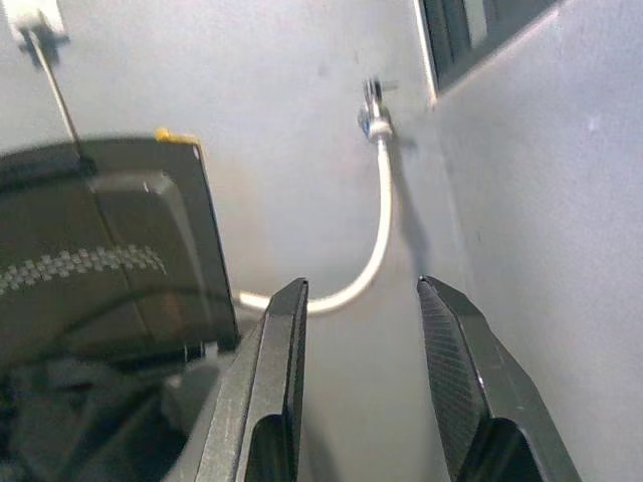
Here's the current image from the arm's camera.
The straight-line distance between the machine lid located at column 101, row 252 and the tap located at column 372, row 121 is 41.9 cm.
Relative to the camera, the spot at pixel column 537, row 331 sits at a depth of 54.5 cm.
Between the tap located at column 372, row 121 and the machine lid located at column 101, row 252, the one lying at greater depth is the tap.
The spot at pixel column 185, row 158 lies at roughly 45.9 cm from the camera.
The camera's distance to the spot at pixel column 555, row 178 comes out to 46.6 cm.
